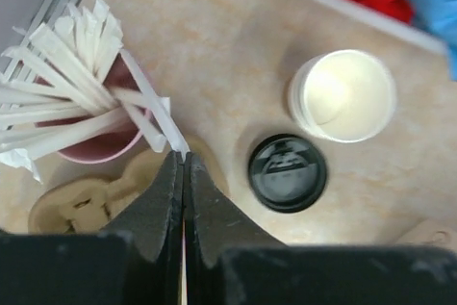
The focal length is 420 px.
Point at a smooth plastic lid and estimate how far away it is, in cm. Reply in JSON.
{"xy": [287, 161], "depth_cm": 49.8}
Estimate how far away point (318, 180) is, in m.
0.496
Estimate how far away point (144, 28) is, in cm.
51.8
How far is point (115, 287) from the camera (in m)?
0.032
